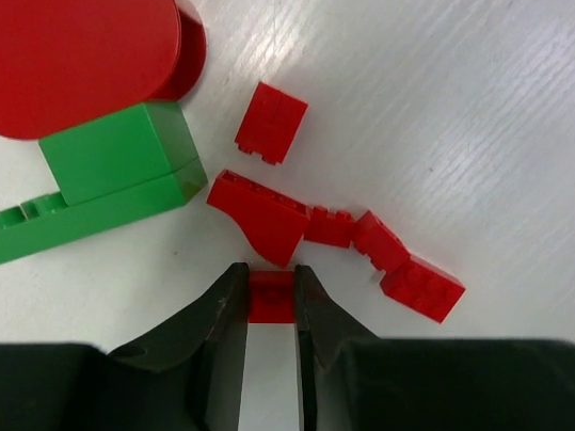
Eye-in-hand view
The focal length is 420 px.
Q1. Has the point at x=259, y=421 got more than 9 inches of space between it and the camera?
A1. No.

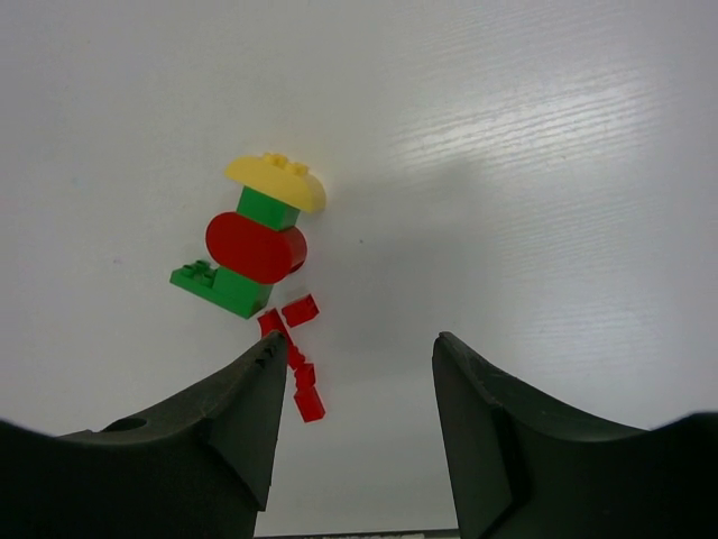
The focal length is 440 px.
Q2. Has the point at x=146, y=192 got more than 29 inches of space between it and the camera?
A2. No.

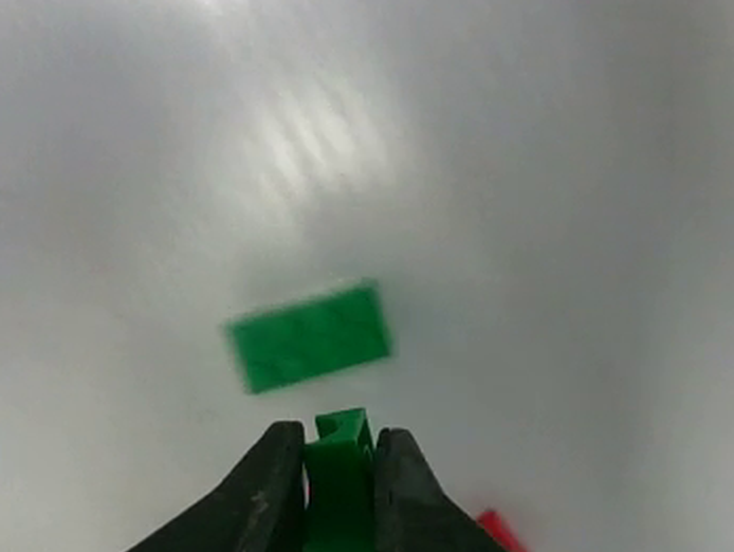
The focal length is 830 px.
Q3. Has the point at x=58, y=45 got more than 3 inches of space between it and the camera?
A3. Yes.

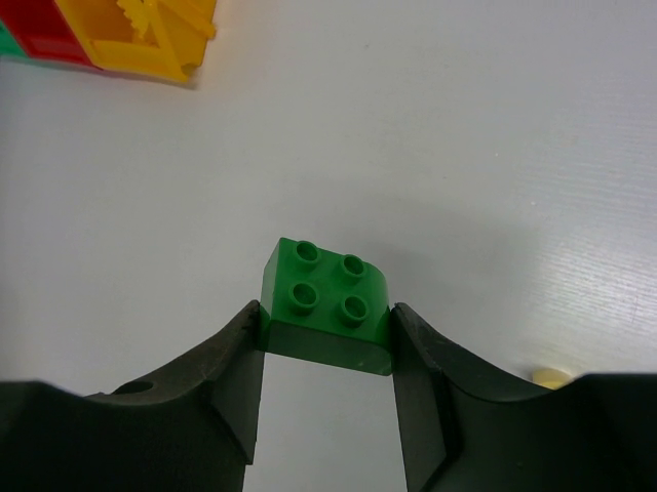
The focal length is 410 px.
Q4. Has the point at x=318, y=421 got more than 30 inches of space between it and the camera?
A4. No.

